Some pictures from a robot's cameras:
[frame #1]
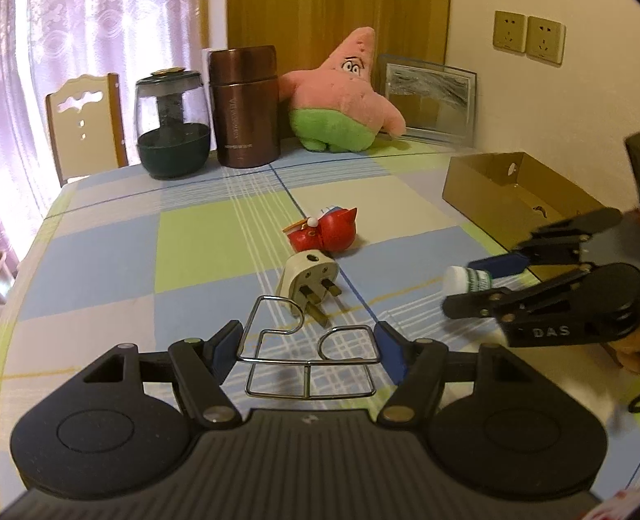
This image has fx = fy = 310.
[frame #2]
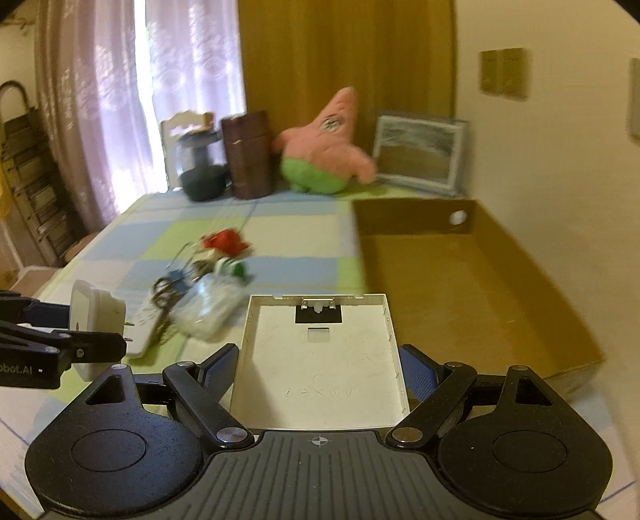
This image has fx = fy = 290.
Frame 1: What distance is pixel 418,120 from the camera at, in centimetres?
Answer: About 56.7 cm
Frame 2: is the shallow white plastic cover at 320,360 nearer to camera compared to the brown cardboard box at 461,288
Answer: Yep
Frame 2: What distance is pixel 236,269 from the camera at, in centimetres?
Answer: About 38.6 cm
